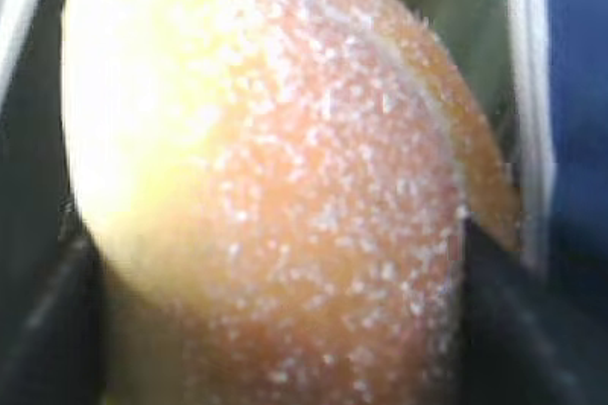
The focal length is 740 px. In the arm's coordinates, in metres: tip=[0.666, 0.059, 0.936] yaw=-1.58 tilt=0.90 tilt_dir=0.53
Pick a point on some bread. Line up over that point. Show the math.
Bread: pixel (281, 146)
Where the gripper would land: (273, 267)
Offset right in the image ≈ 0.022 m
Offset up in the image ≈ 0.010 m
Image right, in the arm's axes = (cos(yaw), sin(yaw)) = (cos(-1.58), sin(-1.58)) = (-0.009, -1.000)
Image up, in the arm's axes = (-sin(yaw), cos(yaw)) = (1.000, -0.009)
Move = offset right · image right + offset up · image up = 0.022 · (-0.009, -1.000) + 0.010 · (1.000, -0.009) = (0.010, -0.022) m
Goal = tip + move = (0.666, 0.059) + (0.010, -0.022) = (0.676, 0.037) m
Length of the move = √(0.010² + (-0.022)²) = 0.024 m
Already lined up (within 0.02 m)? 0.024 ≥ 0.02, so no
